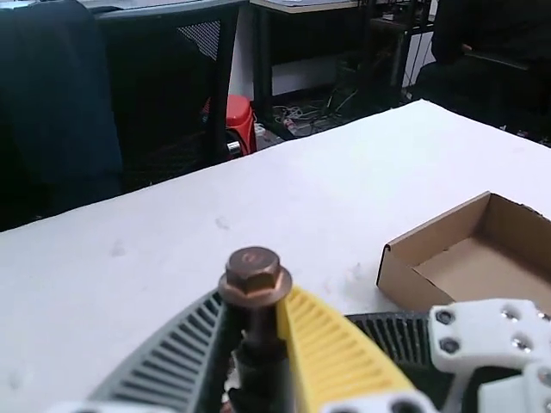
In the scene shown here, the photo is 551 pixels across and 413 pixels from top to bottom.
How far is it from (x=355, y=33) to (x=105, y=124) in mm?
2191

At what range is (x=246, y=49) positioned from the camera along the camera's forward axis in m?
2.201

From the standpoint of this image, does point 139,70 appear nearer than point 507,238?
No

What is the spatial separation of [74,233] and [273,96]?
83.98 inches

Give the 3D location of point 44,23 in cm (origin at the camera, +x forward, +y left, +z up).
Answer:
(46.5, 27.8, 22.2)

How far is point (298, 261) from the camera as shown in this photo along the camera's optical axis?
396mm

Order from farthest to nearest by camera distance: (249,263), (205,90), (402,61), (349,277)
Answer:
(402,61)
(205,90)
(349,277)
(249,263)

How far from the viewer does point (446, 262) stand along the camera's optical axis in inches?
15.88

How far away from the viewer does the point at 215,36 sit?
26.02 inches

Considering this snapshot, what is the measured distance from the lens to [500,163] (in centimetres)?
55.0

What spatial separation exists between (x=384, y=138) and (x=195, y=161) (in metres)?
0.379

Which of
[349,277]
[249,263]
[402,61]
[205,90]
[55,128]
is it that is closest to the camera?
[249,263]

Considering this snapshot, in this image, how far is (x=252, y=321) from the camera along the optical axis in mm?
110

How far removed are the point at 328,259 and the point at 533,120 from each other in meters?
1.446

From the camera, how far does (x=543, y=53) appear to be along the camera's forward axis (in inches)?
53.63

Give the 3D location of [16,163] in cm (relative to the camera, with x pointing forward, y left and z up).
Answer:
(55.4, 36.9, 6.3)

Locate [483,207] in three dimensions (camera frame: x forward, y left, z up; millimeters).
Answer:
(422, -224, 1)

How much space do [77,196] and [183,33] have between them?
29.9 cm

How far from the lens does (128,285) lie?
1.242 ft

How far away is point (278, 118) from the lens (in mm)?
2357

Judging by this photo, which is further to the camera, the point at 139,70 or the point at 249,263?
the point at 139,70

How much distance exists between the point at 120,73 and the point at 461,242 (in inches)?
20.02
